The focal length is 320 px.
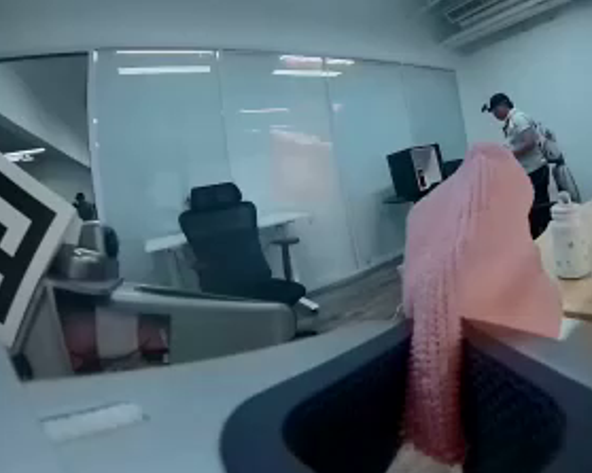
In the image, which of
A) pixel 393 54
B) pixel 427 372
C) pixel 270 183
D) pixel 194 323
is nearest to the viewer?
pixel 427 372

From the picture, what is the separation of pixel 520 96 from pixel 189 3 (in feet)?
13.444

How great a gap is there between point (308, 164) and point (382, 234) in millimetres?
1181

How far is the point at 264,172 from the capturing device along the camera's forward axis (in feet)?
10.274

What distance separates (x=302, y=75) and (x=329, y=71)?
34.7 cm

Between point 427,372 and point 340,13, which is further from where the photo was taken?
point 340,13

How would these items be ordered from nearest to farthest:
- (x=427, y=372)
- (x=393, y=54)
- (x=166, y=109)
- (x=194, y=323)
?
(x=427, y=372), (x=194, y=323), (x=166, y=109), (x=393, y=54)

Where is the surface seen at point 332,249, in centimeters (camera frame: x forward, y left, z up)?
(342.2, -36.4, -13.6)

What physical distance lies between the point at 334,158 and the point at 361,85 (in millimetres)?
971

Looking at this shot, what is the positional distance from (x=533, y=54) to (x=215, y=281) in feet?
14.313

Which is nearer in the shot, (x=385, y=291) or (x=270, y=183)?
(x=385, y=291)

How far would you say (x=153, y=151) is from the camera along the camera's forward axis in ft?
9.119

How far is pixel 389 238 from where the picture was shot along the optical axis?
12.072ft

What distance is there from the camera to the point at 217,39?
2.794 meters

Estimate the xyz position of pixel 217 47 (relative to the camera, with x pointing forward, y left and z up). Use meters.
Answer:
(2.806, 0.843, 1.668)

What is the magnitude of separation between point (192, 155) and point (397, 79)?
103.10 inches

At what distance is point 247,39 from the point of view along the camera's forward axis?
2894 mm

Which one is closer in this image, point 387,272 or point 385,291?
point 385,291

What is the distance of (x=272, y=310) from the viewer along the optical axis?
195mm

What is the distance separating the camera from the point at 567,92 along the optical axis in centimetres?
258.3

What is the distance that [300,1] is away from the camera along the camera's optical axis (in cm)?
299.5

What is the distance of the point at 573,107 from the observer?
2568mm

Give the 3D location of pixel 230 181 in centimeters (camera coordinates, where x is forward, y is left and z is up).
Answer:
(302.4, 60.1, 47.7)
